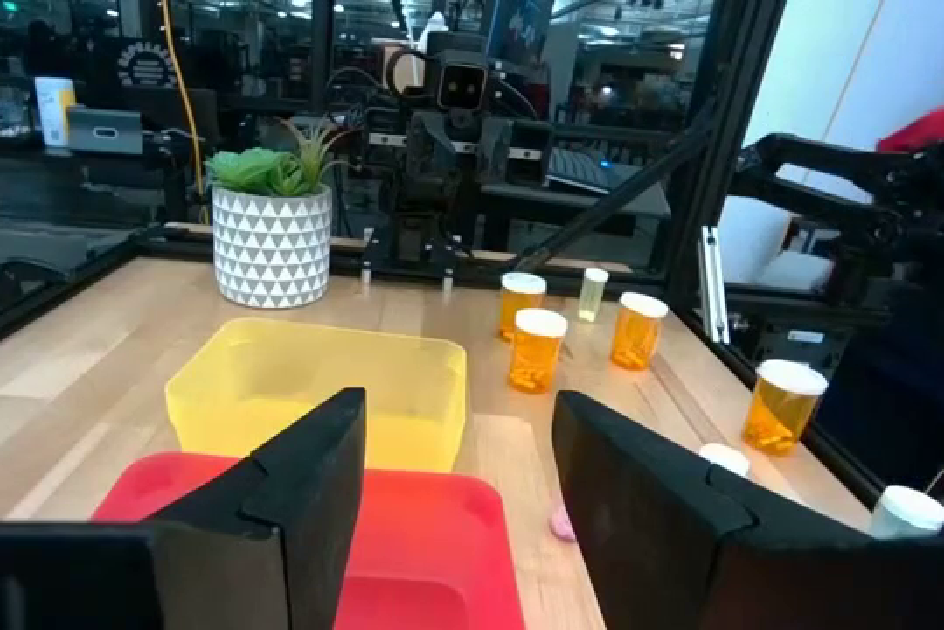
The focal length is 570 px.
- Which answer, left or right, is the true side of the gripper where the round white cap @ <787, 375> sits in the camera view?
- right
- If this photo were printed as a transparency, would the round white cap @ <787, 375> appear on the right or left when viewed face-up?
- right
